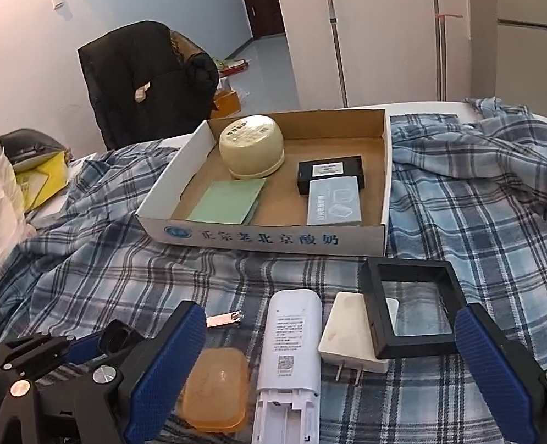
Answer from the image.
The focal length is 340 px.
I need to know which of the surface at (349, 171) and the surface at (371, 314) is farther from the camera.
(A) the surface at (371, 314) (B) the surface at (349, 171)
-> B
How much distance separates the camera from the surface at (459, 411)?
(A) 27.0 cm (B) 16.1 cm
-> B
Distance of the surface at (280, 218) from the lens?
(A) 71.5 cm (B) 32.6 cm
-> B
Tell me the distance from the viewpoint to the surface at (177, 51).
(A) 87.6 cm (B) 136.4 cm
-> B
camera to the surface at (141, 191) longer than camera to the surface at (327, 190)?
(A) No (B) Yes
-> B
